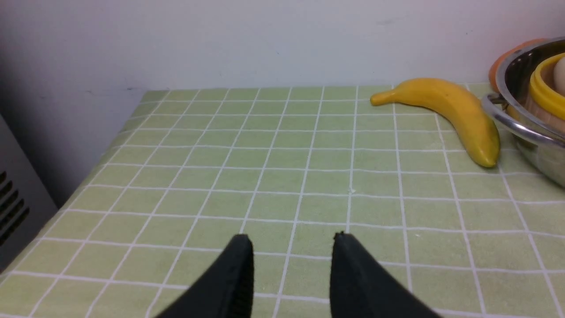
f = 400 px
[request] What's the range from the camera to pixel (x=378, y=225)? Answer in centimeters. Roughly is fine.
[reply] 33 cm.
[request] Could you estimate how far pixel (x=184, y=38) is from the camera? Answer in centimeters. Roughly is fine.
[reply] 54 cm.
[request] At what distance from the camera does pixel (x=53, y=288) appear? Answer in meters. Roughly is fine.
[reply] 0.31 m.
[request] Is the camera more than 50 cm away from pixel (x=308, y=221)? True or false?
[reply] False.
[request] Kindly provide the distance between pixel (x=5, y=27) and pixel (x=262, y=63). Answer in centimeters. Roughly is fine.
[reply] 37 cm.
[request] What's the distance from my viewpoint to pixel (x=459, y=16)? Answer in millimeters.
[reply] 470 mm.
